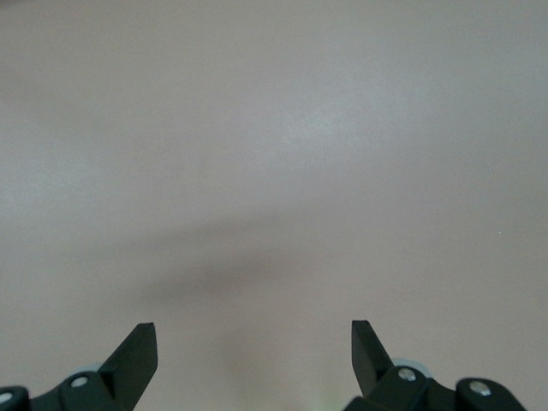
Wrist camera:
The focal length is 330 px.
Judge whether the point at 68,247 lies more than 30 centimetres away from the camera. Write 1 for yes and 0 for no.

1

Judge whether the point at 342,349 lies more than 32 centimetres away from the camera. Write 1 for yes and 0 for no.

1

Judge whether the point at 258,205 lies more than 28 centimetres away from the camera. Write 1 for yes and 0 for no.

1

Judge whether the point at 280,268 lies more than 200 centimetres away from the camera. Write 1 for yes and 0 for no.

0

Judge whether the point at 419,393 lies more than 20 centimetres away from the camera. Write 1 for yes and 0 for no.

0

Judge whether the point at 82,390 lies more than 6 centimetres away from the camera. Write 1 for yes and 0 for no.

1

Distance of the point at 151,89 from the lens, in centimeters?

64.0 centimetres

